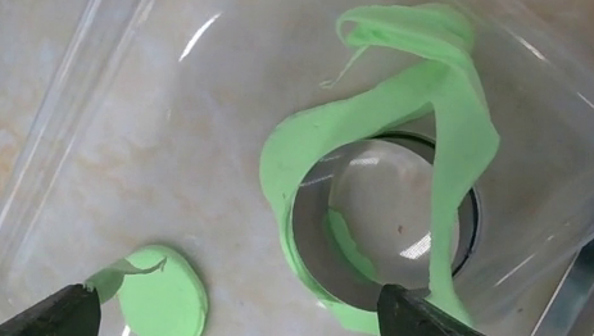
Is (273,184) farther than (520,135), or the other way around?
(273,184)

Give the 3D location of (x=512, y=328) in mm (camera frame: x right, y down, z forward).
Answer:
(89, 67, 231)

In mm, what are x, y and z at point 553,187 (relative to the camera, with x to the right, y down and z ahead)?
(97, 8, 219)

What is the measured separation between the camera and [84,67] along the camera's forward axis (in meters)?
0.33

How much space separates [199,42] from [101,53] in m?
0.07

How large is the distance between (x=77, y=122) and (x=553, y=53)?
261mm

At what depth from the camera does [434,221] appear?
19.1 centimetres

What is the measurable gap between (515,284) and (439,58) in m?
0.10

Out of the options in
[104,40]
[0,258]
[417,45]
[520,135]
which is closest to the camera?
[417,45]

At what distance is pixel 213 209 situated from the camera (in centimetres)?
29.6

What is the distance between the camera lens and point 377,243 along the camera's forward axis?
0.835 feet

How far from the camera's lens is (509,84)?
0.730 ft

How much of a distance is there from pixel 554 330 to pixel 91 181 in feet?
0.87

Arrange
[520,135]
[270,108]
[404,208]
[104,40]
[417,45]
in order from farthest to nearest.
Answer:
[104,40] > [270,108] > [404,208] > [520,135] > [417,45]

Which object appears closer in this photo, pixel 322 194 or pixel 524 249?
pixel 524 249

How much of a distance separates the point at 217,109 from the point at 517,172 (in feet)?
0.48

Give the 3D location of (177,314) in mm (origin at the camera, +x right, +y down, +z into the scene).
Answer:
(-68, 84, 306)

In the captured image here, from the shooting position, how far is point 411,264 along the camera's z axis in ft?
0.81

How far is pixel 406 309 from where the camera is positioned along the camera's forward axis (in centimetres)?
12.5

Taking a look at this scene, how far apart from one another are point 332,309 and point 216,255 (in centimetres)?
8.7

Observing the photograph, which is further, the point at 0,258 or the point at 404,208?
the point at 0,258

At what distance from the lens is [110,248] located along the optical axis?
0.34 m

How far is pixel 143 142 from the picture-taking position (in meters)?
0.32
